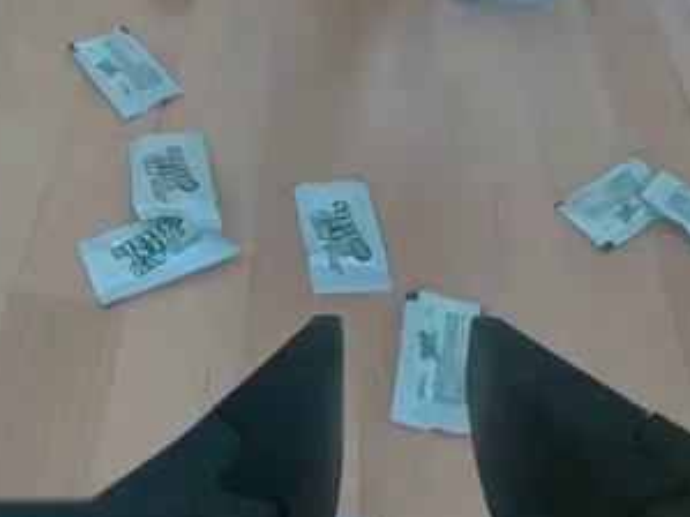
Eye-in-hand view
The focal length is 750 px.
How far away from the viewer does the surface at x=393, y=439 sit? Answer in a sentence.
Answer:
The z-distance from the camera to the surface at x=393, y=439 is 28.4 cm.
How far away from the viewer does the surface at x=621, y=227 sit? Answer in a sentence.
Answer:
The z-distance from the camera to the surface at x=621, y=227 is 36.1 cm.
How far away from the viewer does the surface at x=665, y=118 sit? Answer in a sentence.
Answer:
The z-distance from the camera to the surface at x=665, y=118 is 41.6 cm.
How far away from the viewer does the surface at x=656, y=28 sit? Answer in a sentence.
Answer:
The z-distance from the camera to the surface at x=656, y=28 is 46.5 cm.
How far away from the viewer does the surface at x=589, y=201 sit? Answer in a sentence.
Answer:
The z-distance from the camera to the surface at x=589, y=201 is 37.0 cm.
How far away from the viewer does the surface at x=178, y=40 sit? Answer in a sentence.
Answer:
The z-distance from the camera to the surface at x=178, y=40 is 40.5 cm.
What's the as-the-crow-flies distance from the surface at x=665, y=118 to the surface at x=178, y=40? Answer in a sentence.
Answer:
Taking depth into account, the surface at x=665, y=118 and the surface at x=178, y=40 are 27.0 cm apart.
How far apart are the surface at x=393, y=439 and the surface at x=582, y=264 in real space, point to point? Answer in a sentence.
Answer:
The surface at x=582, y=264 lies at a distance from the surface at x=393, y=439 of about 12.7 cm.
